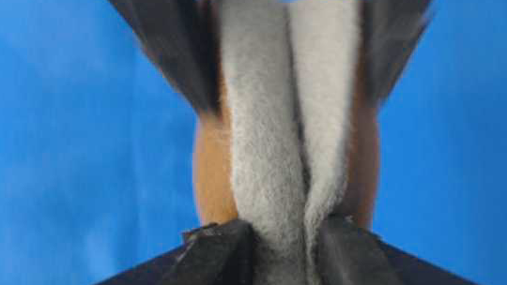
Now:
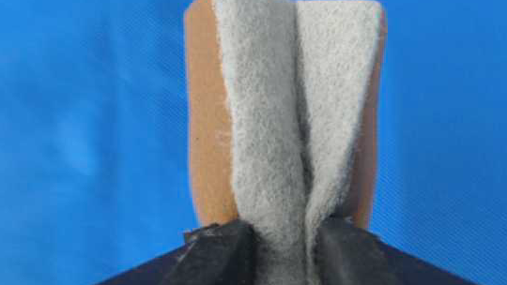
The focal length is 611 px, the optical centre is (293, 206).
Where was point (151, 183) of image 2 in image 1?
hidden
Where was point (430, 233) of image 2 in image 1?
out of view
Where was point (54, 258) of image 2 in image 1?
out of view
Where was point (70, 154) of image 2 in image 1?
[84, 243]
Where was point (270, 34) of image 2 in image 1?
moved
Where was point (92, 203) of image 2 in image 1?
out of view
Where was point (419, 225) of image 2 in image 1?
out of view
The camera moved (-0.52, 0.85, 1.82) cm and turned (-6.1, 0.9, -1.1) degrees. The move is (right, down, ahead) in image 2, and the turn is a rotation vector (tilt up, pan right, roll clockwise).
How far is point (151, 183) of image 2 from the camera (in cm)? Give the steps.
Match in image 1: hidden, so can't triangulate
Depth by eye ≈ 27.4 cm
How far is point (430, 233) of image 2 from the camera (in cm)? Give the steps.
Match in image 1: out of view, so can't triangulate
Depth by eye ≈ 26.1 cm
